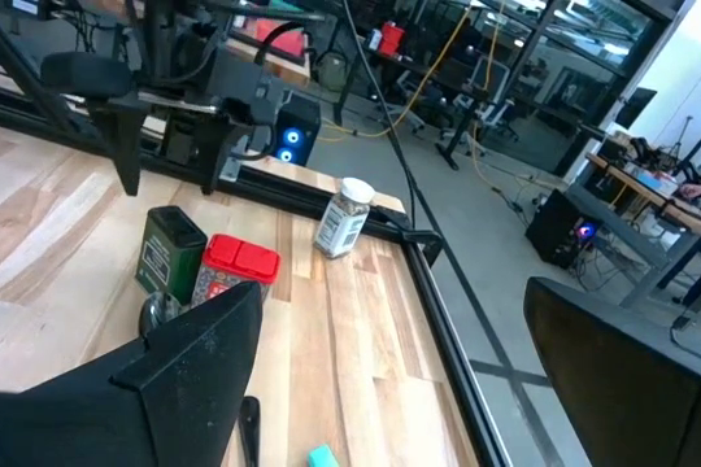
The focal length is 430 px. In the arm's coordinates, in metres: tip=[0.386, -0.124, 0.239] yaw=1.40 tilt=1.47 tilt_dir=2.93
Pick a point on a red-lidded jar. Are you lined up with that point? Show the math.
Red-lidded jar: pixel (238, 261)
Where the gripper would land if it went straight down: below the picture
Error right in the picture: about -0.066 m
Error up in the picture: about 0.230 m
Picture right, in the arm's axes = (cos(yaw), sin(yaw)) = (cos(1.40), sin(1.40)) = (0.170, 0.985)
Picture up, in the arm's axes = (-sin(yaw), cos(yaw)) = (-0.985, 0.170)
Move = error right * picture right + error up * picture up = -0.066 * (0.170, 0.985) + 0.230 * (-0.985, 0.170) = (-0.238, -0.026) m
Goal = tip + move = (0.386, -0.124) + (-0.238, -0.026) = (0.148, -0.150) m
Length of the move = sqrt((-0.238)^2 + (-0.026)^2) = 0.239 m
Lined up (within 0.02 m)? 0.239 >= 0.02, so no
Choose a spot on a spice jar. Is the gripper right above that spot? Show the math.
Spice jar: pixel (347, 209)
Where the gripper would land if it went straight down: below the picture
Error right in the picture: about 0.028 m
Error up in the picture: about 0.416 m
Picture right, in the arm's axes = (cos(yaw), sin(yaw)) = (cos(1.40), sin(1.40)) = (0.170, 0.985)
Picture up, in the arm's axes = (-sin(yaw), cos(yaw)) = (-0.985, 0.170)
Move = error right * picture right + error up * picture up = 0.028 * (0.170, 0.985) + 0.416 * (-0.985, 0.170) = (-0.405, 0.098) m
Goal = tip + move = (0.386, -0.124) + (-0.405, 0.098) = (-0.019, -0.026) m
Length of the move = sqrt((-0.405)^2 + 0.098^2) = 0.417 m
Lined up (within 0.02 m)? 0.417 >= 0.02, so no
